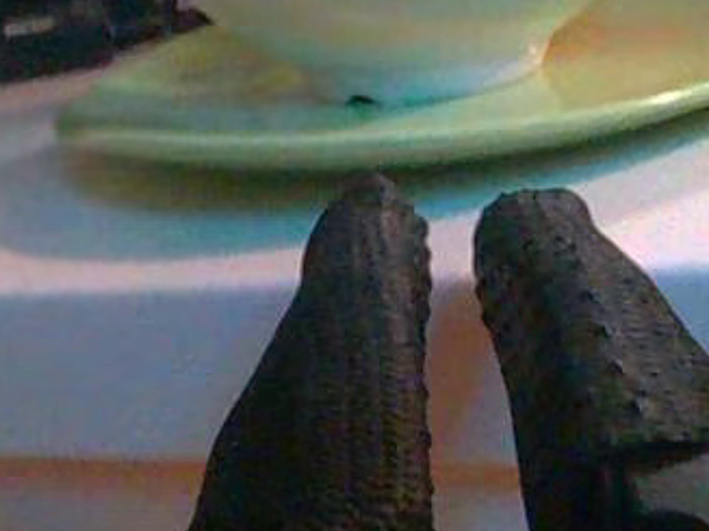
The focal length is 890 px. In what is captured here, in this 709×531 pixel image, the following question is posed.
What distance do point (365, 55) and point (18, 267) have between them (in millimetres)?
89

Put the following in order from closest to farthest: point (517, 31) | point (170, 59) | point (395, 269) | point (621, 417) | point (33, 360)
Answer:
point (621, 417) → point (395, 269) → point (33, 360) → point (517, 31) → point (170, 59)

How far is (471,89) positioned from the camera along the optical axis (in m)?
0.216

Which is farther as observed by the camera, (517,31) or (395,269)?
(517,31)

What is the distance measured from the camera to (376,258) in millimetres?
85

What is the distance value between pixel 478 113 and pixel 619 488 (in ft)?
0.494

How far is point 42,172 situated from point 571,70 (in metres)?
0.144

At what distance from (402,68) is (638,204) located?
75 mm

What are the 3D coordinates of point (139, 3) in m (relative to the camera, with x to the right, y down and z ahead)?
(-0.124, -0.151, 0.495)

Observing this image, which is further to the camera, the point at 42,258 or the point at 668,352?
the point at 42,258

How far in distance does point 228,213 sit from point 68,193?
0.056m

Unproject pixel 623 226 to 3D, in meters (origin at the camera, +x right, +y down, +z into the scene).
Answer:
(0.045, -0.006, 0.146)

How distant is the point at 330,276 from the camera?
0.270ft

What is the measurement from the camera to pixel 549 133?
6.10 inches

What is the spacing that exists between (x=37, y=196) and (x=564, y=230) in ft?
0.537

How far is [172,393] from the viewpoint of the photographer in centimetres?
15.9

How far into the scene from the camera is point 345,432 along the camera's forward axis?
0.066 m

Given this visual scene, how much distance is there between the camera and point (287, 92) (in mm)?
253

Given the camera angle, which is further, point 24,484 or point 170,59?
point 170,59

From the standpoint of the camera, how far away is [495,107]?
0.666 ft

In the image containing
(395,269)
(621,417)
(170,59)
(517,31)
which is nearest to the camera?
(621,417)

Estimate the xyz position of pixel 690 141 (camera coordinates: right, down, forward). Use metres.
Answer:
(0.069, -0.025, 0.175)

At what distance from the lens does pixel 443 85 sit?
0.212 meters
